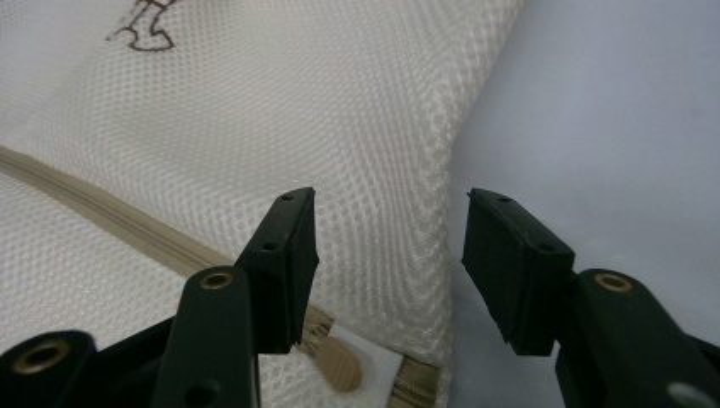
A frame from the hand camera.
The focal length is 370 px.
the point at (437, 196) z-depth ... 10.4 cm
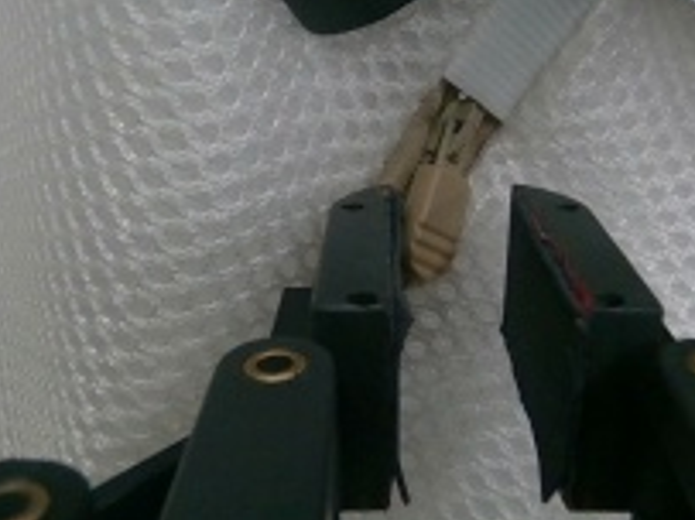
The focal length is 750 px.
the point at (659, 186) z-depth ... 12.8 cm
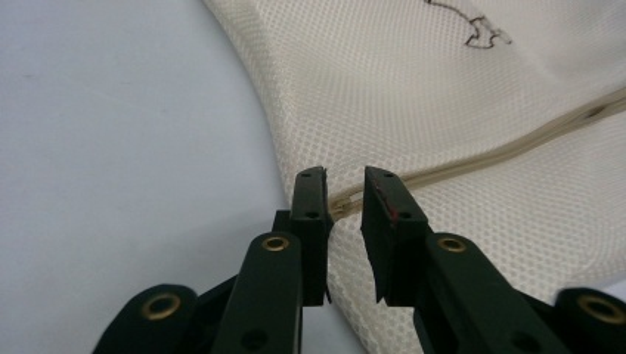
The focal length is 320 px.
the point at (440, 58) z-depth ... 22.5 cm
